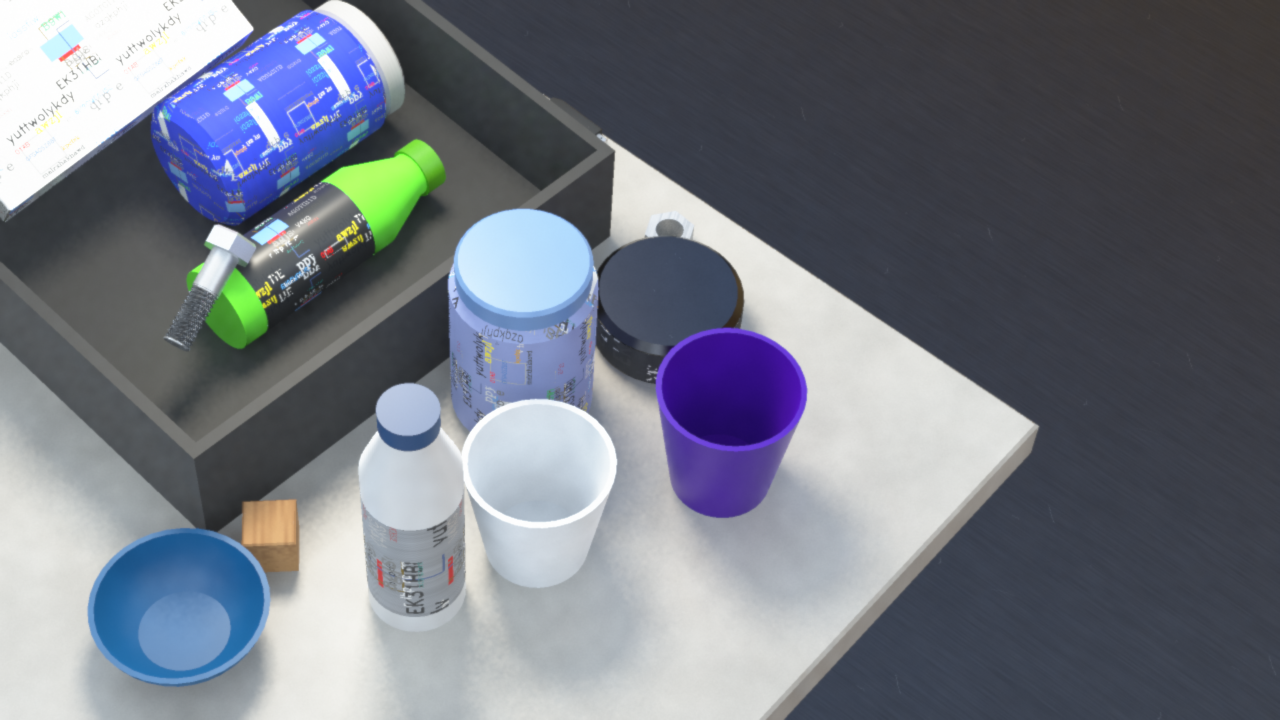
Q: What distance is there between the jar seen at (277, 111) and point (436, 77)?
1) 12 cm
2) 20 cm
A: 1) 12 cm
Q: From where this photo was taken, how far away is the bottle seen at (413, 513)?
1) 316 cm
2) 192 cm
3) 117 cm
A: 3) 117 cm
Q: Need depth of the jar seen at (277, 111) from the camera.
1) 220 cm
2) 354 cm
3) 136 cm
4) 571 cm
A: 3) 136 cm
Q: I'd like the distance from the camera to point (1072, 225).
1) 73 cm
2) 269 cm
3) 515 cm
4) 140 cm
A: 2) 269 cm
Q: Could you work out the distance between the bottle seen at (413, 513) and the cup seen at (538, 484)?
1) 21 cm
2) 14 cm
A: 2) 14 cm
